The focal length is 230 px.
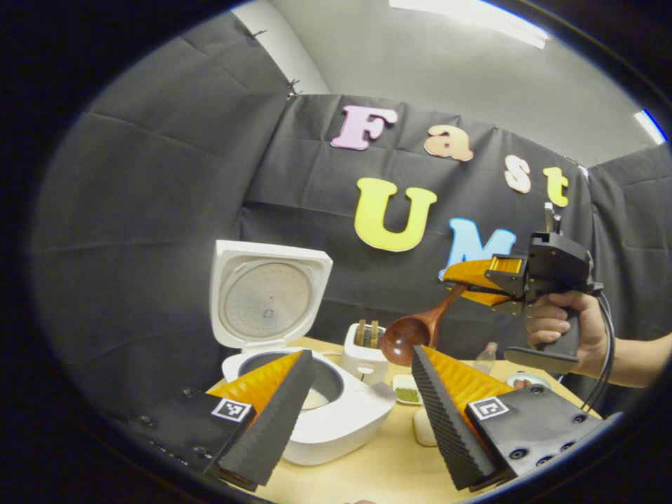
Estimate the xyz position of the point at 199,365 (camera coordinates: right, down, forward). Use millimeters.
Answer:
(-655, 585, 769)

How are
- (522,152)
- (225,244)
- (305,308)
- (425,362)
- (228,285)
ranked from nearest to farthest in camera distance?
(425,362)
(225,244)
(228,285)
(305,308)
(522,152)

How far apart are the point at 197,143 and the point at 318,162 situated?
588mm

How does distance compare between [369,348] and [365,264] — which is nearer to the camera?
[369,348]

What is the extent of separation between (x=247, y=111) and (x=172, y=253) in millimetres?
776

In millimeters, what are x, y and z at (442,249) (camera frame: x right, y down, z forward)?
(479, -15, 931)

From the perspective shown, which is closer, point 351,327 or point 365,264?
point 351,327

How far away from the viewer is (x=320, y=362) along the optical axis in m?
0.477

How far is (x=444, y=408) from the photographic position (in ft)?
0.211

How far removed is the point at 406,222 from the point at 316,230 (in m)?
0.411

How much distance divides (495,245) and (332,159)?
0.922m

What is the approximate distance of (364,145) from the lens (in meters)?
0.993

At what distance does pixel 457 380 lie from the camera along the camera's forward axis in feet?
0.277

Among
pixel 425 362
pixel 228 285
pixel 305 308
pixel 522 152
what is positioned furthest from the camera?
pixel 522 152

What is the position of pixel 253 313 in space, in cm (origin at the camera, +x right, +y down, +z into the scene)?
(-18.0, 14.7, 43.7)

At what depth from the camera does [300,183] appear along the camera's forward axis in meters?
1.016

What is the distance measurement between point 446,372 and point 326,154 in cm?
111.5

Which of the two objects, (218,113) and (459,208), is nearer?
(218,113)

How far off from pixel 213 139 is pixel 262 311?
2.534 feet

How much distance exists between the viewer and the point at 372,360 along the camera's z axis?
0.519 meters

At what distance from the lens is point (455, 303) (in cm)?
88.5

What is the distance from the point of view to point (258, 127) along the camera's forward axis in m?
0.916

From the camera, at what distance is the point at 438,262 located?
93.4cm
